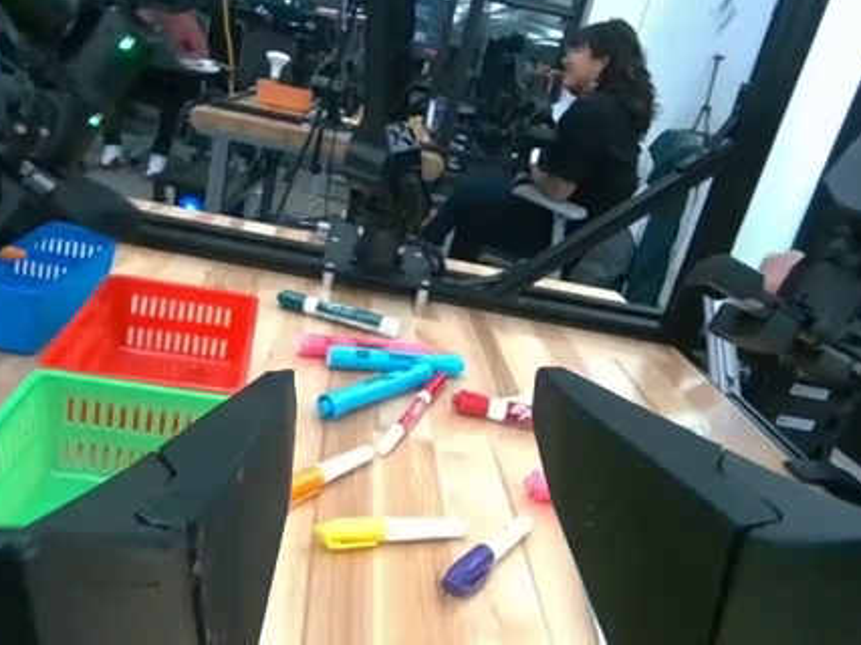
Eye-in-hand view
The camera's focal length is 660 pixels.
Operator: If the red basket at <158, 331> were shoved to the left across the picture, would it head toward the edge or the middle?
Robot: The edge
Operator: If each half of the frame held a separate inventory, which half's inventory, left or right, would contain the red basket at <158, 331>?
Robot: Left
